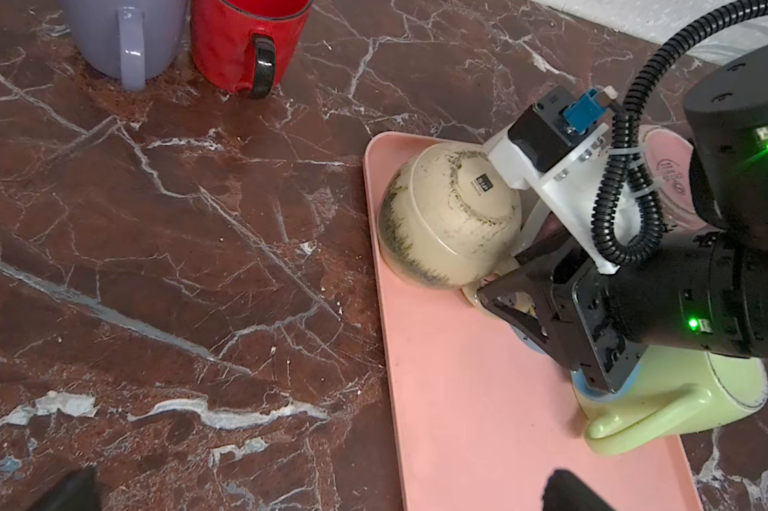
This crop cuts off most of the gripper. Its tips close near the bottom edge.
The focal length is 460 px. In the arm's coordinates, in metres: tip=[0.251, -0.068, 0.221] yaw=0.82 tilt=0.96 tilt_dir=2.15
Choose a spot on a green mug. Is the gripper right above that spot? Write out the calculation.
Green mug: at (700, 397)
Spot straight below the gripper: (203, 487)
Offset right in the picture ~ 0.309 m
Offset up in the picture ~ 0.049 m
Picture right, in the arm's axes = (cos(yaw), sin(yaw)) = (cos(0.82), sin(0.82)) = (0.682, 0.731)
Picture up, in the arm's axes = (-sin(yaw), cos(yaw)) = (-0.731, 0.682)
Move = offset right * picture right + offset up * picture up = 0.309 * (0.682, 0.731) + 0.049 * (-0.731, 0.682) = (0.175, 0.259) m
Target = tip + move = (0.251, -0.068) + (0.175, 0.259) = (0.426, 0.191) m
Length of the move = sqrt(0.175**2 + 0.259**2) = 0.313 m
Lined up (within 0.02 m)? 0.313 >= 0.02, so no
